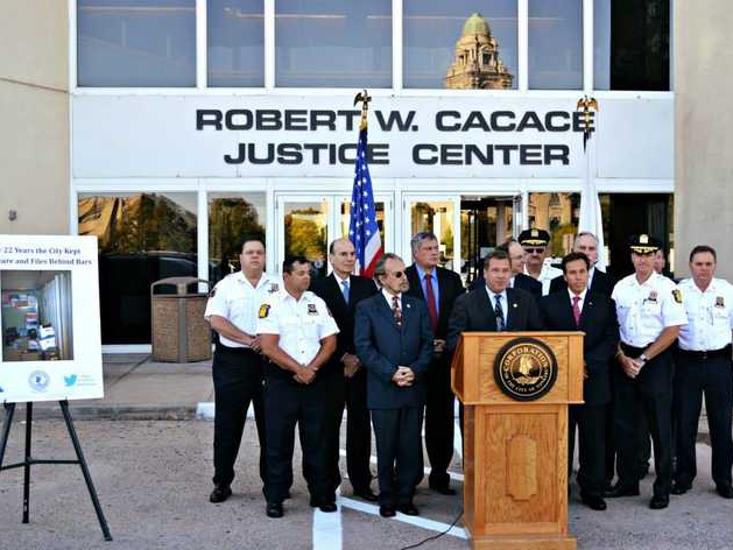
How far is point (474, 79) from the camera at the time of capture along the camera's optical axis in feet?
45.2

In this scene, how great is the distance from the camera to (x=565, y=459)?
5372mm

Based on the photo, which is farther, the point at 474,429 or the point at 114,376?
the point at 114,376

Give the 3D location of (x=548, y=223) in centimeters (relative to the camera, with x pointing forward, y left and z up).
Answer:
(1370, -281, 80)

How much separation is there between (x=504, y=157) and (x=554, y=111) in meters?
1.06

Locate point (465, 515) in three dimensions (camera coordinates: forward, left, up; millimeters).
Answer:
(5775, -644, -1563)

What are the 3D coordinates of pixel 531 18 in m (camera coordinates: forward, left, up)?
(13.90, -2.59, 4.02)

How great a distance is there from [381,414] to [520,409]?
3.44ft

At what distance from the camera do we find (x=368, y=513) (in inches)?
241

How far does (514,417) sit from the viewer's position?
537cm

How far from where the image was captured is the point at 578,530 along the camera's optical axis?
572cm

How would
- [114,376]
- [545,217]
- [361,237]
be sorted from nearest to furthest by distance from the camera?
[361,237], [114,376], [545,217]

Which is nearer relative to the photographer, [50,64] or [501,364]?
[501,364]

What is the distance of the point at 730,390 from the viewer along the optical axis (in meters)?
6.52

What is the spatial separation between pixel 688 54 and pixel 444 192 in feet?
13.4

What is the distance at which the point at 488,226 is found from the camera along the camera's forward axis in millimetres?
13939

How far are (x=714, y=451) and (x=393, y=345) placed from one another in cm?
258

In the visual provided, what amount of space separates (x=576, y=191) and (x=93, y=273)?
951 cm

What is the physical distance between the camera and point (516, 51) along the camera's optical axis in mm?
13916

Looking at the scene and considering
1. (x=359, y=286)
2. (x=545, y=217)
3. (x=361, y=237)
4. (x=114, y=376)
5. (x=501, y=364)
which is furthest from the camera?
(x=545, y=217)

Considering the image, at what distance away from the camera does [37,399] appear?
5.49 meters

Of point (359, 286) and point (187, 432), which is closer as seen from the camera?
point (359, 286)

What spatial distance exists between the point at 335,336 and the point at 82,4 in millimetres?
9714
